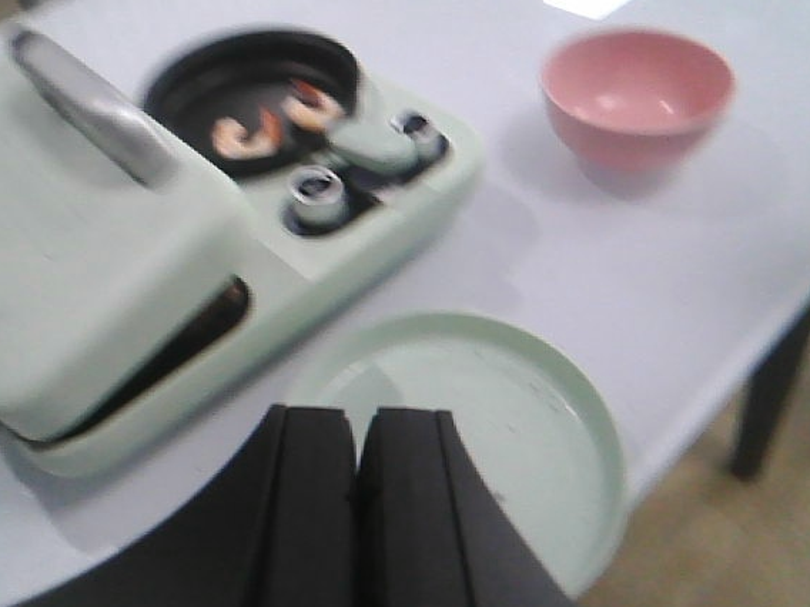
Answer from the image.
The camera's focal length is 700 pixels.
1. From the camera, how far is the pink bowl @ (635, 96) in millimeters? A rough figure will do. Answer in a sentence.
The distance between the lens and the pink bowl @ (635, 96) is 552 mm.
2. From the camera, how far is the pale green plate @ (536, 429) in millimeters? A rough figure will do. Answer in a sentence.
The distance between the lens and the pale green plate @ (536, 429) is 388 mm.
3. From the camera, how far is the shrimp @ (233, 141) in millimeters? A rough figure will do. Answer in a sentence.
The distance between the lens and the shrimp @ (233, 141) is 509 mm.
4. The pink bowl @ (635, 96) to the pale green plate @ (536, 429), how far in millimeters? A rough figure will do. Answer in a sentence.
A string stretched from the pink bowl @ (635, 96) to the pale green plate @ (536, 429) would measure 307 mm.
5. I'm about to grab the pink bowl @ (635, 96). How wide is it in millimeters? A rough figure will do. Answer in a sentence.
The physical width of the pink bowl @ (635, 96) comes out to 132 mm.
